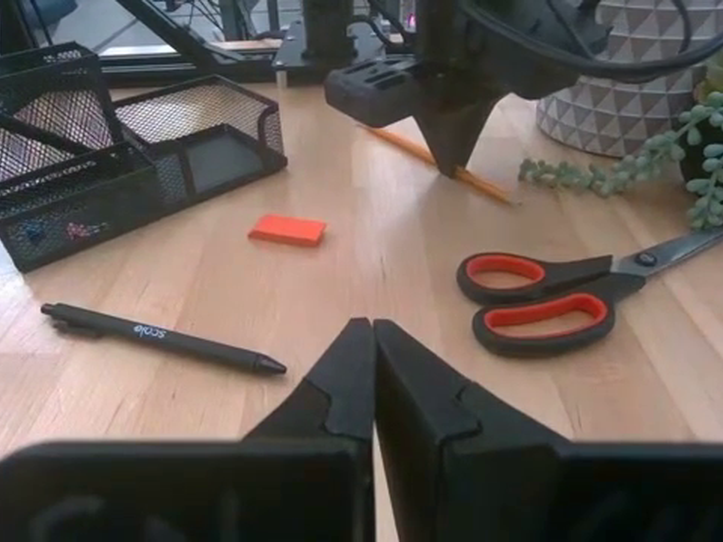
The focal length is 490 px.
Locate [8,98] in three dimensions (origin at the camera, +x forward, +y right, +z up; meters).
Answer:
(0.290, -0.223, 0.109)

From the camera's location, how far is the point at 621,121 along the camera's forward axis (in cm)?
37.6

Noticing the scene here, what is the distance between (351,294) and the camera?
276mm

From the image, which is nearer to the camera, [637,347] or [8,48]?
[637,347]

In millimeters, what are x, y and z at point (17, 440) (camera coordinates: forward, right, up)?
(201, -150, -74)

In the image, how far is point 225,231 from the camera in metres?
0.33

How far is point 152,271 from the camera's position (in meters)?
0.29

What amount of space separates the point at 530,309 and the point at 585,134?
210 millimetres

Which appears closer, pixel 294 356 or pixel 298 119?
pixel 294 356

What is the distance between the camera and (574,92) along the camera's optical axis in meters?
0.39

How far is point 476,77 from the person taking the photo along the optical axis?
305 millimetres

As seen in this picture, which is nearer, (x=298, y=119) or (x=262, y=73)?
(x=298, y=119)

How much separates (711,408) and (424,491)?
204mm

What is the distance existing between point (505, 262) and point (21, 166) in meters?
0.33

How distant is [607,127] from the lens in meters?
0.38

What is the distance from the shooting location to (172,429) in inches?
8.12

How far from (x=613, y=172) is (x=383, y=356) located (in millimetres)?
329

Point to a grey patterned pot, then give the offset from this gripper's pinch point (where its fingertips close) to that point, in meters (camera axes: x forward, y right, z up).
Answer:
(630,47), offset (0.237, 0.182, 0.172)
